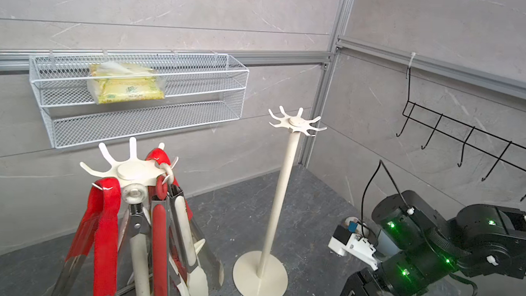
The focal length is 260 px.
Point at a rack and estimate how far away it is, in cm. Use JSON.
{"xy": [201, 75], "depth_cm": 61.1}
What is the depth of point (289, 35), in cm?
80.2
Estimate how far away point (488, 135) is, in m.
0.62
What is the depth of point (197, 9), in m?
0.62
